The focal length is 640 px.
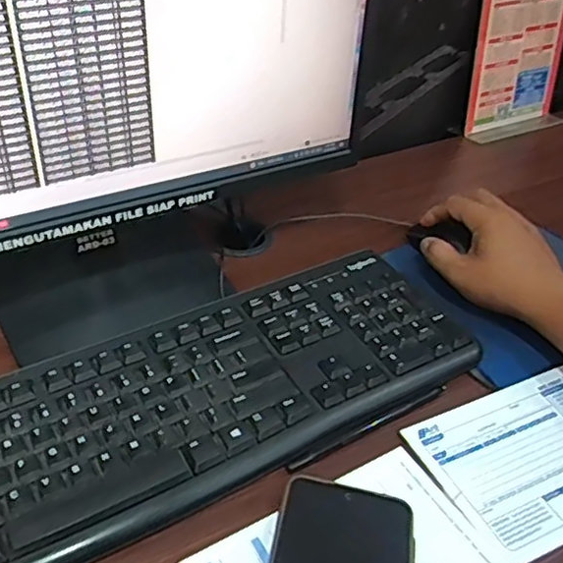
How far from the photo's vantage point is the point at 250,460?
41.7cm

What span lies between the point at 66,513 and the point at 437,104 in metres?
0.660

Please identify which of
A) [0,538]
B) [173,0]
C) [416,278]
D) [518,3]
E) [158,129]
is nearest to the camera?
[0,538]

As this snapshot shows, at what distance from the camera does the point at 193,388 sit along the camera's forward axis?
450 millimetres

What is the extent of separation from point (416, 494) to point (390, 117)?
1.658ft

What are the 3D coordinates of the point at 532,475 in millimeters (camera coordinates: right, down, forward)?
(165, 128, 439)

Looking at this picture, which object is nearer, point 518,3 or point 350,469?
point 350,469

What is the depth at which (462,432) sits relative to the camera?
0.461 meters

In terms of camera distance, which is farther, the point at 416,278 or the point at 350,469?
the point at 416,278

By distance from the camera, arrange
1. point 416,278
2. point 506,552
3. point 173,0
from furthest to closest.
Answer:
1. point 416,278
2. point 173,0
3. point 506,552

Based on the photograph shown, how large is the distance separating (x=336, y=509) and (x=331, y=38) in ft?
1.188

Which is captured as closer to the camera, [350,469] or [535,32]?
[350,469]

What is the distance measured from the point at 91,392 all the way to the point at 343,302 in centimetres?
21.3

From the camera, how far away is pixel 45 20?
0.399 metres

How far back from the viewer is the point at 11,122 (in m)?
0.423

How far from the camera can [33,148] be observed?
17.38 inches

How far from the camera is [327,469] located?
0.425 meters

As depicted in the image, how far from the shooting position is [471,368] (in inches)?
19.97

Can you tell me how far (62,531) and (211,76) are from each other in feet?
1.098

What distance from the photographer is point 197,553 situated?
37.3cm

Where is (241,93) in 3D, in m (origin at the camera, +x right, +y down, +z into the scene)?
(-0.033, -0.153, 0.510)

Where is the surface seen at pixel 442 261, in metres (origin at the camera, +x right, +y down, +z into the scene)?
(0.138, -0.017, 0.559)

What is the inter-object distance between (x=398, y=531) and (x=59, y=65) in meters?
0.367
